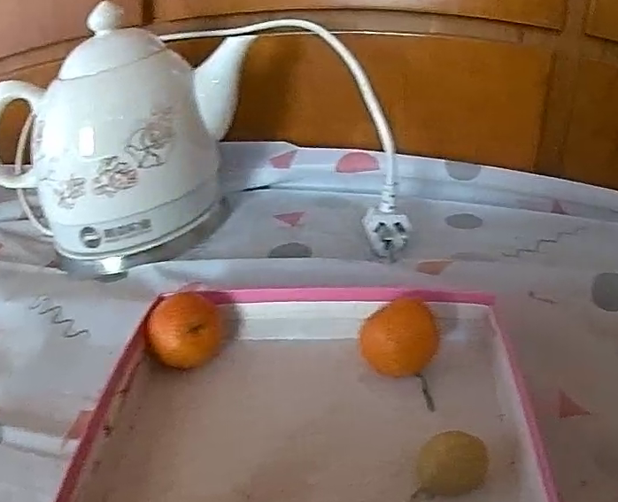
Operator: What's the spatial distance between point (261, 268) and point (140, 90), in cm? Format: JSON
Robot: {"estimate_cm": 15.8}
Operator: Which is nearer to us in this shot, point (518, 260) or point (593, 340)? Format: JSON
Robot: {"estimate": "point (593, 340)"}
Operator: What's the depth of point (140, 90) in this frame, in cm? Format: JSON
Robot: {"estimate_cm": 36.4}
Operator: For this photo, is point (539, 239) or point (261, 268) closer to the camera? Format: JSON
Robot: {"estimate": "point (261, 268)"}
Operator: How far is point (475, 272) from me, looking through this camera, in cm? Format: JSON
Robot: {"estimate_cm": 34.2}
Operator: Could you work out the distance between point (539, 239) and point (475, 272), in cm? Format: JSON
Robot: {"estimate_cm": 9.4}
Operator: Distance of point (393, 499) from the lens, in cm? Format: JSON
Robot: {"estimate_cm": 20.2}
